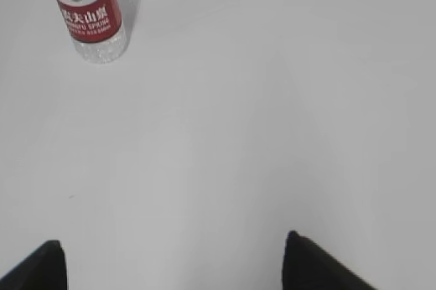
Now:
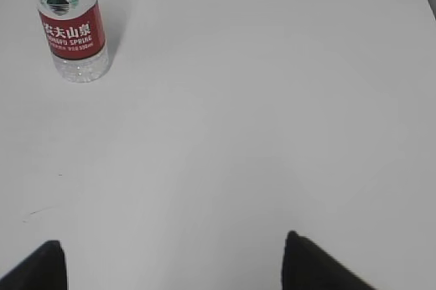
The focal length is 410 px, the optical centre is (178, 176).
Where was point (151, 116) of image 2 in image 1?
[170, 94]
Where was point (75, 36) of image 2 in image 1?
[93, 20]
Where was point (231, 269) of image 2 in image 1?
[253, 241]
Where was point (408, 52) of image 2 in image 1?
[429, 10]
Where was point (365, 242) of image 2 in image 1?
[380, 211]
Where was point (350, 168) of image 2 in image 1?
[366, 137]
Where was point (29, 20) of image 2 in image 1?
[46, 0]
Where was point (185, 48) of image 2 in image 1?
[201, 20]
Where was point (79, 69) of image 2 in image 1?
[98, 51]
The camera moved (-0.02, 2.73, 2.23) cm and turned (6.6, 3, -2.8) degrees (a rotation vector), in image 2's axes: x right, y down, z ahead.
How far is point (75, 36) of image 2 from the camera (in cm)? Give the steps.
In image 1: (93, 20)
Lens distortion: small
With the camera's turn undone = (93, 20) rotated by (-6.6, -3, 2.8) degrees = (80, 66)
Disparity in y = 66 − 36 = 30 px
Pixels from centre = 66 − 176 = -110 px
Depth = (focal length × move down − pixels from centre × move ahead) ÷ disparity = (410 × 2.73 − (-110) × 2.23) ÷ 30 = (1119.3 − (-245.3)) ÷ 30 = 1364.6 ÷ 30 = 45.5 cm
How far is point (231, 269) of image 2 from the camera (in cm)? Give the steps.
In image 1: (253, 241)
Lens distortion: small
With the camera's turn undone = (253, 241) rotated by (-6.6, -3, 2.8) degrees = (228, 293)
Disparity in y = 293 − 269 = 24 px
Pixels from centre = 293 − 176 = 117 px
Depth = (focal length × move down − pixels from centre × move ahead) ÷ disparity = (410 × 2.73 − 117 × 2.23) ÷ 24 = (1119.3 − 260.91) ÷ 24 = 858.39 ÷ 24 = 35.8 cm
